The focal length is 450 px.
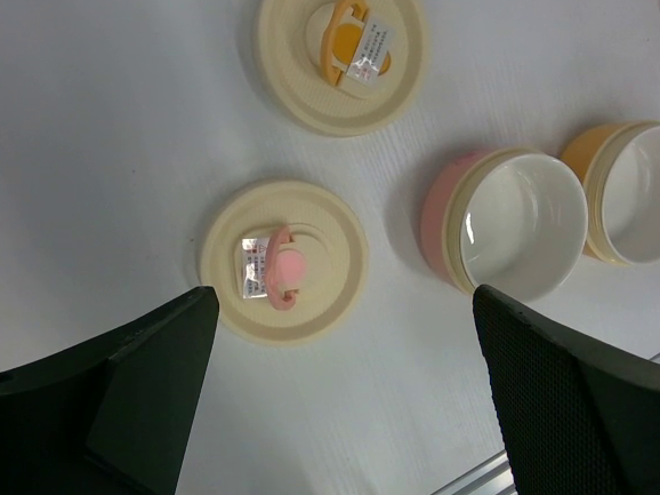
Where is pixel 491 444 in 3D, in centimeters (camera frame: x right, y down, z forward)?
(15.1, 18.3, 41.3)

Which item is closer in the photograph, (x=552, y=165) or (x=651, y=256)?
(x=552, y=165)

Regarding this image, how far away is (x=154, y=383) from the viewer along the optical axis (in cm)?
10.4

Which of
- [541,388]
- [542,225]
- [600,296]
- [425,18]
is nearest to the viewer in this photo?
[541,388]

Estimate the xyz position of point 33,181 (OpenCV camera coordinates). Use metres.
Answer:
(-0.173, -0.039, 0.260)

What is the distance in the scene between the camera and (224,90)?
0.918 feet

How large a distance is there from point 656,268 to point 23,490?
0.518 meters

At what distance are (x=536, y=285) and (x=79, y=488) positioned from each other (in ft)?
1.073

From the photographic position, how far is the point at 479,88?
13.07 inches

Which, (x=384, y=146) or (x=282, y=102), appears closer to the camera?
(x=282, y=102)

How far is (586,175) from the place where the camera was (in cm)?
33.0

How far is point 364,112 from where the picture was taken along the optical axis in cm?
30.0

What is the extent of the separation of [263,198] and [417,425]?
23.7 cm

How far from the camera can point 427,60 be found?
305 millimetres

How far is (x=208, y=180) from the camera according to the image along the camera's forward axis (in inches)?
11.36

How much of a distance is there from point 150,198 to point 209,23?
11.3cm

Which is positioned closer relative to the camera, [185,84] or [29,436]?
[29,436]

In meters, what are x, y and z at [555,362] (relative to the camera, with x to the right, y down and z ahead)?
(0.046, 0.024, 0.090)

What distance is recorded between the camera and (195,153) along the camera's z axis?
11.13 inches

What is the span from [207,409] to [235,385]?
0.084 ft

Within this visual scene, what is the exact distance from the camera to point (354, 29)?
27.7cm

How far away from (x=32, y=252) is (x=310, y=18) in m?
0.220

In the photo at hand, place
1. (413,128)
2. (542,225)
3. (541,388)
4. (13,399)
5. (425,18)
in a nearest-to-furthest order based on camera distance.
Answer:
(13,399) < (541,388) < (425,18) < (413,128) < (542,225)
